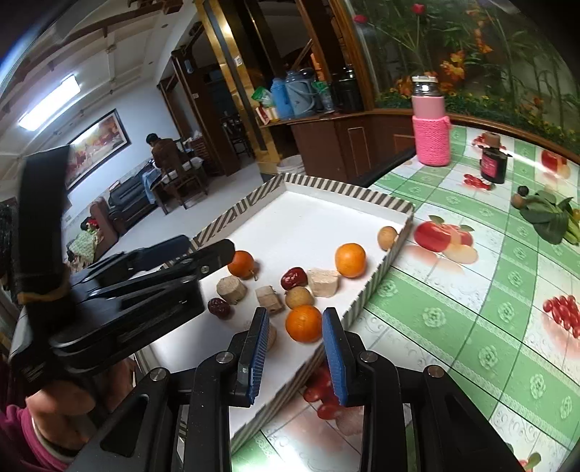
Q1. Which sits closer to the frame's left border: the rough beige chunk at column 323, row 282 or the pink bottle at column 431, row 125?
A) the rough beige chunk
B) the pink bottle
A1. A

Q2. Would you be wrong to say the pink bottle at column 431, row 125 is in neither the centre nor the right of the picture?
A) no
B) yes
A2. B

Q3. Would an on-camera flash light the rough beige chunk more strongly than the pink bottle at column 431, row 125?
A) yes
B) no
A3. A

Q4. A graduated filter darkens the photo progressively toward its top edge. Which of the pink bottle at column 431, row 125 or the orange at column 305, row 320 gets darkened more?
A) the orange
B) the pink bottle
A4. B

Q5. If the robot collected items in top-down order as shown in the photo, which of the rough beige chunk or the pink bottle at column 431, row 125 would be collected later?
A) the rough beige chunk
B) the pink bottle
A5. A

